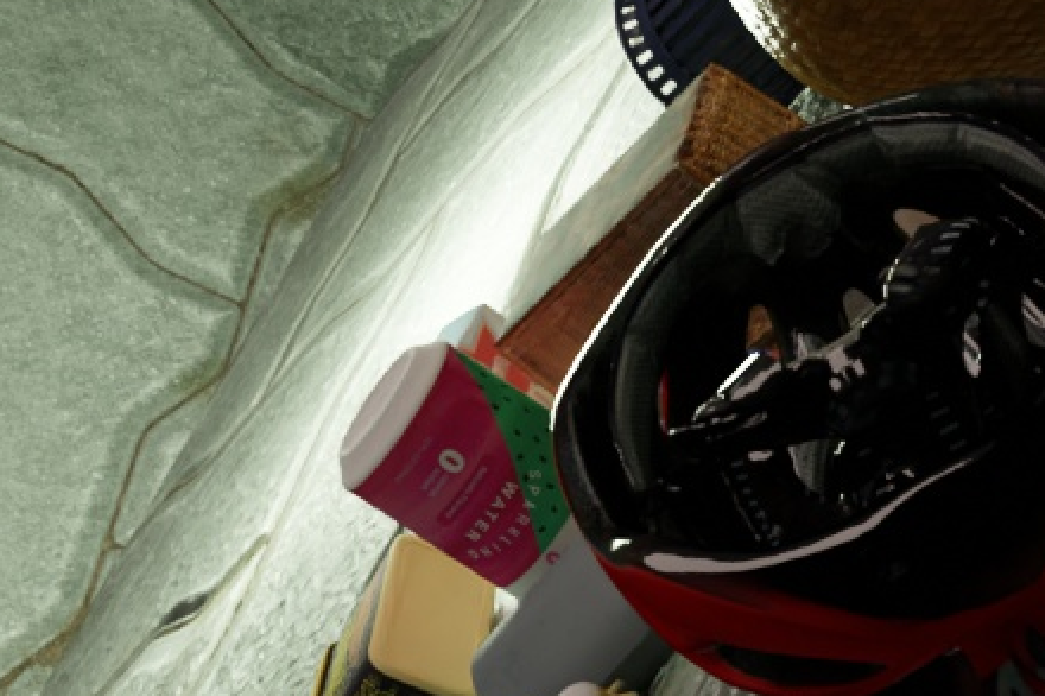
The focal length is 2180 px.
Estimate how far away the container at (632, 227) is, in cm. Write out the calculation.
Opposite edges: (756, 88), (506, 358)
Real span ≈ 20.1 cm
Span in the image = √((756 - 506)² + (358 - 88)²) = 368 px
Distance from the camera = focal length · real span / span in the image = 2180 · 20.1 / 368 = 119.1 cm
